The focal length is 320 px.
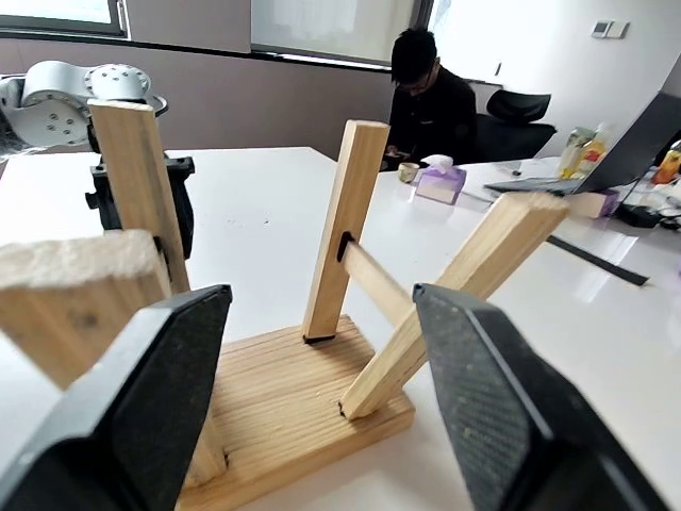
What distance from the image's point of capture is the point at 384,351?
0.199 meters

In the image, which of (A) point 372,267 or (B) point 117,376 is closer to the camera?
(B) point 117,376

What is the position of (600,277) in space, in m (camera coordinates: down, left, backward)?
(0.006, -0.475, -0.579)

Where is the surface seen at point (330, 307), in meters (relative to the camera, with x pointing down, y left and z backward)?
(0.030, 0.005, -0.289)

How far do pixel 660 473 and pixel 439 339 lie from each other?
0.375 metres

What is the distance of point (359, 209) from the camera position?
0.237m

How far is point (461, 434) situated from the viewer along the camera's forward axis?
0.073 m

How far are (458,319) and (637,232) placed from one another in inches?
39.54

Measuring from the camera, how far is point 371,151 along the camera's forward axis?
21.4 centimetres

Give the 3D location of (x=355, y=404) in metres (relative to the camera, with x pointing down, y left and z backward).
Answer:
(0.095, -0.015, -0.235)

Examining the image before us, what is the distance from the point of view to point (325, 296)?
28.0 centimetres

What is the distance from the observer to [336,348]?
30.8 cm

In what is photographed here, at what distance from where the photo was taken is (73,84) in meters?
0.290

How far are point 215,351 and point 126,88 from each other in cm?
33.4

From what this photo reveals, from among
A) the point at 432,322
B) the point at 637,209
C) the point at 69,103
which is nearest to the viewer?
the point at 432,322

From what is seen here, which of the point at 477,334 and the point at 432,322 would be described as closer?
the point at 477,334

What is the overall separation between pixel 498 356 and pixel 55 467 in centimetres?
7.5

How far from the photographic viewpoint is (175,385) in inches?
2.69

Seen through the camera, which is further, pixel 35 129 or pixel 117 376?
pixel 35 129

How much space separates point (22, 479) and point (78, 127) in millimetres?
365

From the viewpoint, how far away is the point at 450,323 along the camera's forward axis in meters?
0.079

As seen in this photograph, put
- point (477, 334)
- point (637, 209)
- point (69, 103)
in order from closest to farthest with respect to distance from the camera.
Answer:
1. point (477, 334)
2. point (69, 103)
3. point (637, 209)

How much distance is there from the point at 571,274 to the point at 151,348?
26.97 inches
